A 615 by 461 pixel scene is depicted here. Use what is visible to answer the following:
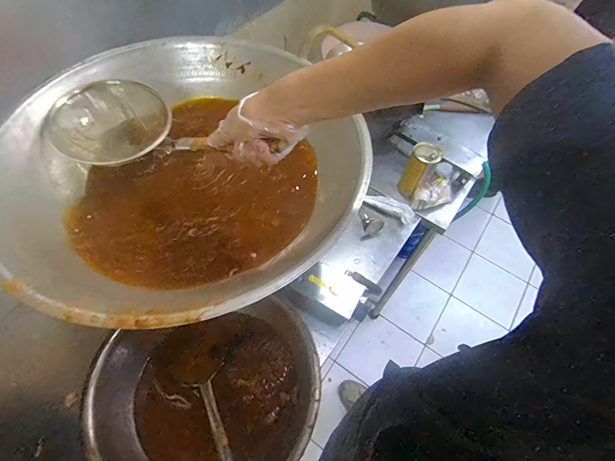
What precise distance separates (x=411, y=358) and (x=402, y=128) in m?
1.04

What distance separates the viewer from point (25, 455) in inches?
23.95

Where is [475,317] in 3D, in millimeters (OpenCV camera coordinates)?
(807, 420, 1664)

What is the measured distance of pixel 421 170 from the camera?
2.766ft

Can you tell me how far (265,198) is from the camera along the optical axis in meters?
0.64

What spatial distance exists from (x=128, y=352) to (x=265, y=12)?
1.38 meters

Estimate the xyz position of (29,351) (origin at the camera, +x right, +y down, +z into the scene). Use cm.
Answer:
(-55.9, 24.4, 69.6)

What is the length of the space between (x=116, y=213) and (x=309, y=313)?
432 millimetres

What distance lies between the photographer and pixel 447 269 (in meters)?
1.83

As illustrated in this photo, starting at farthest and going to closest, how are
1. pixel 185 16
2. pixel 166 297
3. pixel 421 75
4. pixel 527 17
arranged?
pixel 185 16 → pixel 166 297 → pixel 421 75 → pixel 527 17

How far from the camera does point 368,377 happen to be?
4.860 feet

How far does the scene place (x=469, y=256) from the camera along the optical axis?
5.761ft

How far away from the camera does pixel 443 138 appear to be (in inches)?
37.81

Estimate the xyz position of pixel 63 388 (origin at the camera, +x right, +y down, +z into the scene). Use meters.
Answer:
(-0.503, 0.325, 0.714)

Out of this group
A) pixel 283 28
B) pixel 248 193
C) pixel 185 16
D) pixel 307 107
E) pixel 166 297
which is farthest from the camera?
pixel 283 28

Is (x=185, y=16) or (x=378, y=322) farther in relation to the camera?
(x=378, y=322)

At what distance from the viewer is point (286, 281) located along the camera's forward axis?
1.463ft

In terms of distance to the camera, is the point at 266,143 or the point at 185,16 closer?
the point at 266,143

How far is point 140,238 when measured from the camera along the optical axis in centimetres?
60.7

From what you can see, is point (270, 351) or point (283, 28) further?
point (283, 28)

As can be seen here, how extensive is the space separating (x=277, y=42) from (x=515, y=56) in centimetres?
147.0

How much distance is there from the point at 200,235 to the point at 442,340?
1.35 metres

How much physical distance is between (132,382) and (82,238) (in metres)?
0.28
